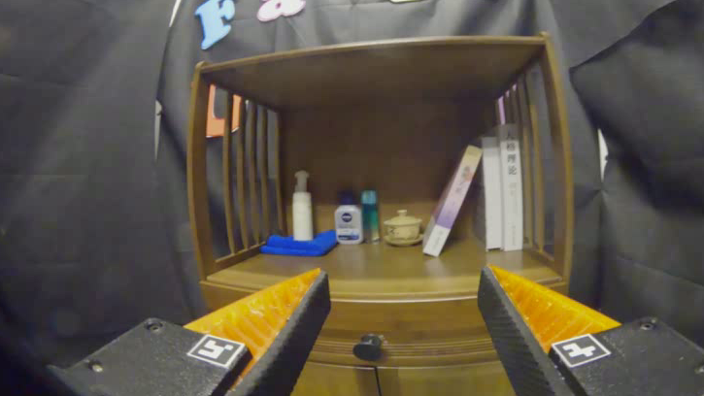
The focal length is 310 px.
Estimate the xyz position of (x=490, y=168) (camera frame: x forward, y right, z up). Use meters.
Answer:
(0.537, 0.255, 0.058)

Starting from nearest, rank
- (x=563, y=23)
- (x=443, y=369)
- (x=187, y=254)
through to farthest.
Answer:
(x=443, y=369) → (x=563, y=23) → (x=187, y=254)

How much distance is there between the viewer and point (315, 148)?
773mm

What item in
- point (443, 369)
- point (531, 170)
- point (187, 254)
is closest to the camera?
point (443, 369)

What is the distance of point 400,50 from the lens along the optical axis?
1.297ft

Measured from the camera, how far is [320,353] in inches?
16.46

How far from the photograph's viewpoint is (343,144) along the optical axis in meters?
0.76

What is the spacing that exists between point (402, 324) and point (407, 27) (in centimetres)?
120.1

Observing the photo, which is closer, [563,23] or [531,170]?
[531,170]

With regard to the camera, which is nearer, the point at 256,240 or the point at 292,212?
the point at 256,240

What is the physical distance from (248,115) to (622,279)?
3.999 ft

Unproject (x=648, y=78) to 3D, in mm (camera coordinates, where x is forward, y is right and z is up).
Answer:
(498, 806, 342)

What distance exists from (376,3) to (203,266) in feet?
4.21

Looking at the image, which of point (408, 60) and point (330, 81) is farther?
point (330, 81)

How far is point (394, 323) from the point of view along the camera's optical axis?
39.9 centimetres

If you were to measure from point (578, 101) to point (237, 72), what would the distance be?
1.14 m

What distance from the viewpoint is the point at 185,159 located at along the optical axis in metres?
1.21

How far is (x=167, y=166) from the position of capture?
1225 millimetres

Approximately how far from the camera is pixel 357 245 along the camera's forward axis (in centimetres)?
72.0

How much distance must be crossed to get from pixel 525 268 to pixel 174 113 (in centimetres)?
143.8

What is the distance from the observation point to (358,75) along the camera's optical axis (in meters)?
0.50

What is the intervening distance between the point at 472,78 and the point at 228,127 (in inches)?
18.73

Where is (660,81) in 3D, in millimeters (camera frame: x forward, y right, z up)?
(450, 800, 313)
